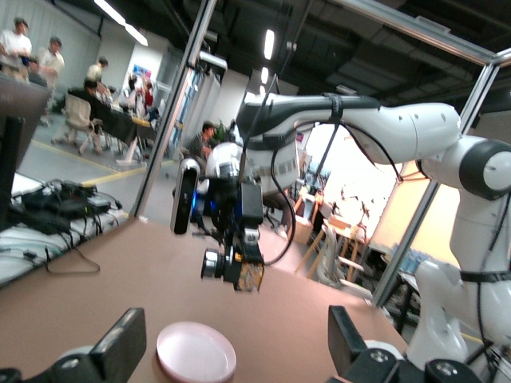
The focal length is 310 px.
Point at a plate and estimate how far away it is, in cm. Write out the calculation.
Pixel: (196, 354)
Edge pixels: (157, 352), (234, 352)
Size in pixels = 234 - 157 = 77 px
True size ≈ 17.8 cm
Distance = focal length × true size / size in pixels = 310 × 17.8 / 77 = 71.7 cm
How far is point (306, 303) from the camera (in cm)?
120.4
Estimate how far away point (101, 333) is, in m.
0.669
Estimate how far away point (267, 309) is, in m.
1.040
